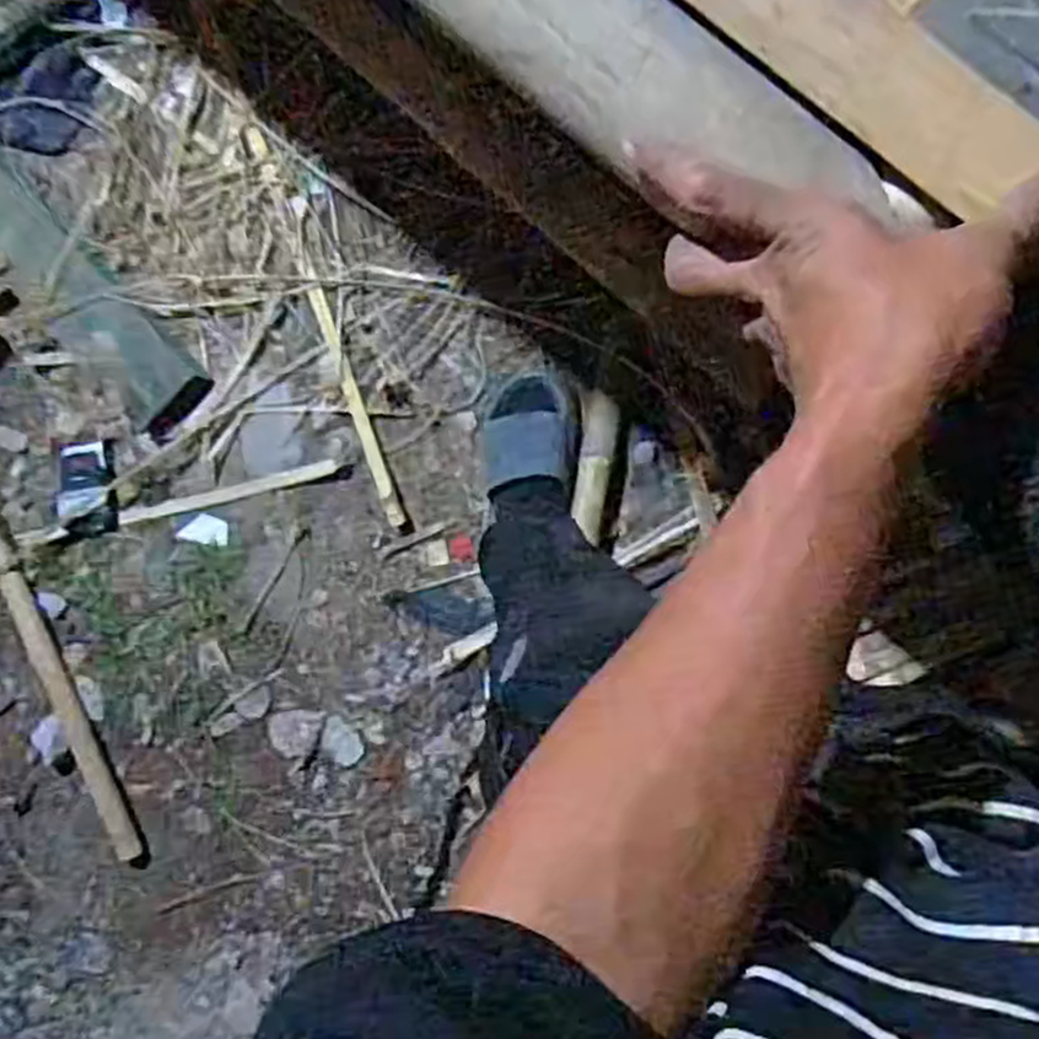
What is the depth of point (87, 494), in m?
1.33
